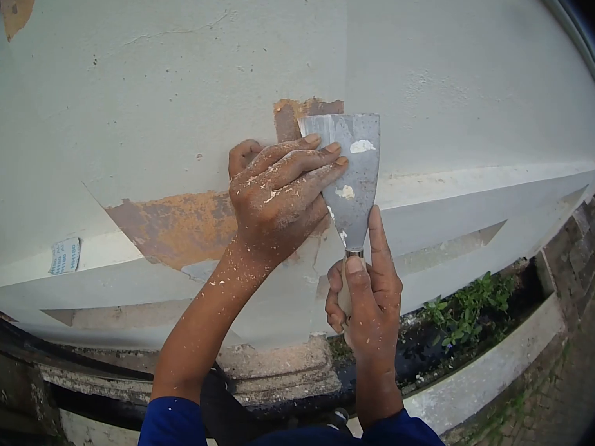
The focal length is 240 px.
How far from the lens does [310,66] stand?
156 mm

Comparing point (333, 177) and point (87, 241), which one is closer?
point (333, 177)

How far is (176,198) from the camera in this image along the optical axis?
23.0cm

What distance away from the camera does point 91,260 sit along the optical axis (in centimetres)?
28.3

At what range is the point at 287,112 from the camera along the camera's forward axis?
0.186 m

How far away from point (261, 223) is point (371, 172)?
10.6 cm

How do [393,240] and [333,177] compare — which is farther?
[393,240]

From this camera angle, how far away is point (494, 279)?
1.832 meters

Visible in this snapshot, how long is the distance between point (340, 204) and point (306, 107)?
88mm

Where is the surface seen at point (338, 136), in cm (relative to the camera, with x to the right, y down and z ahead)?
(3.6, -7.4, 19.5)

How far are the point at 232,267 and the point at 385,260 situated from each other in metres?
0.144

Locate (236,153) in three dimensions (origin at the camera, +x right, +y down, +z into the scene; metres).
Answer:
(-0.049, -0.057, 0.188)

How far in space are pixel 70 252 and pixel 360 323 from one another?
47.6 centimetres

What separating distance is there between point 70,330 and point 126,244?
5.106 feet

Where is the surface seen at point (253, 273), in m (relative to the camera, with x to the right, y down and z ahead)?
(-0.041, 0.048, 0.223)

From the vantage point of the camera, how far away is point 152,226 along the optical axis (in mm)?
252

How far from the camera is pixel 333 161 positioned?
19.1 cm

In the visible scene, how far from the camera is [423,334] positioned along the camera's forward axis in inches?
67.37

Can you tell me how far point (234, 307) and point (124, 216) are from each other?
16.7 centimetres

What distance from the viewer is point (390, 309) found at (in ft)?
0.624
